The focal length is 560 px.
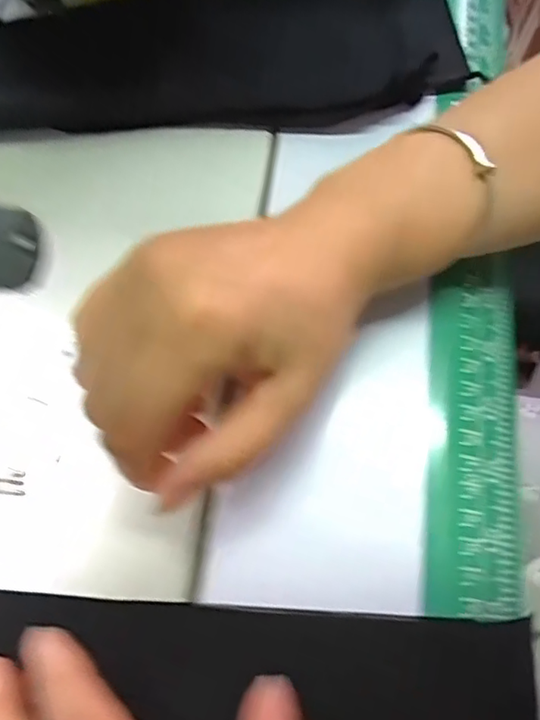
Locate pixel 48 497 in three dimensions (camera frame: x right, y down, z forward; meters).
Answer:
(-0.087, 0.054, 0.222)

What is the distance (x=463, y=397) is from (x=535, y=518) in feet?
0.603

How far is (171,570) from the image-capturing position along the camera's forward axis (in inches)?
8.12

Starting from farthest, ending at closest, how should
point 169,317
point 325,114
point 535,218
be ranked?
point 325,114
point 535,218
point 169,317

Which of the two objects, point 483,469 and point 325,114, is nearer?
point 483,469

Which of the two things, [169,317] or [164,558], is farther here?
[164,558]

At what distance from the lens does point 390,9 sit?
0.967 ft

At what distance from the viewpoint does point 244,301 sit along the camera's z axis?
0.538 ft

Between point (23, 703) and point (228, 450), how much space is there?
106 millimetres

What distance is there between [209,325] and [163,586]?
10.4 cm

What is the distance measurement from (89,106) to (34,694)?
0.258 meters

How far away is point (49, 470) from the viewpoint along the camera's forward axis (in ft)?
0.739

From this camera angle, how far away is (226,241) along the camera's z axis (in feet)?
0.625

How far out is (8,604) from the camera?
0.206 m

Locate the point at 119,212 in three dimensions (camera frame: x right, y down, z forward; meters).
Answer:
(-0.078, -0.077, 0.289)

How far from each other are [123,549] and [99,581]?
0.044ft

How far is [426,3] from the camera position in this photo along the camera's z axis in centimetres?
29.9

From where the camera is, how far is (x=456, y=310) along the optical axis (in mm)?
235

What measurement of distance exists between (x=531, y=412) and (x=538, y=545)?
0.303ft

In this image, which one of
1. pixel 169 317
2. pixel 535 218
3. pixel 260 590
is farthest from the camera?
pixel 535 218

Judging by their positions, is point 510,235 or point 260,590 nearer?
point 260,590

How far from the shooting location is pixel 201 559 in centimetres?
20.9

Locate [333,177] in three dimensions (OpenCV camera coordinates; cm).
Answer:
(2.5, -7.0, 21.3)
